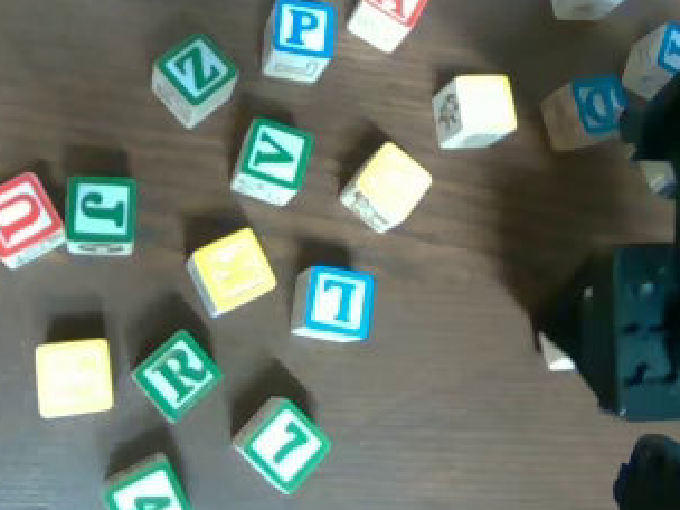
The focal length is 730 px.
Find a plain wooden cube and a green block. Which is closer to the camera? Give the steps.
Plain wooden cube: pixel (473, 108), depth ≈ 37.0 cm
Green block: pixel (175, 376), depth ≈ 31.7 cm
Compare the depths: 31.7 < 37.0
Answer: green block
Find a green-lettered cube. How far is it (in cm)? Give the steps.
Pixel: (285, 446)
Opposite edges: (255, 416), (310, 471)
Apparent size = √((310 - 255)² + (471 - 416)²) = 78 px
Real size ≈ 3.4 cm
Distance = focal length · real size / apparent size = 730 · 3.4 / 78 = 31.8 cm
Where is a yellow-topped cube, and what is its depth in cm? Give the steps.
Pixel: (231, 269)
Opposite edges: (196, 289), (264, 255)
Apparent size = √((264 - 196)² + (289 - 255)²) = 76 px
Real size ≈ 3.5 cm
Distance = focal length · real size / apparent size = 730 · 3.5 / 76 = 33.6 cm
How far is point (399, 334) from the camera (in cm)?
36.9
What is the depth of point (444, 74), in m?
0.41
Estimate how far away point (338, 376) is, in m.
0.36
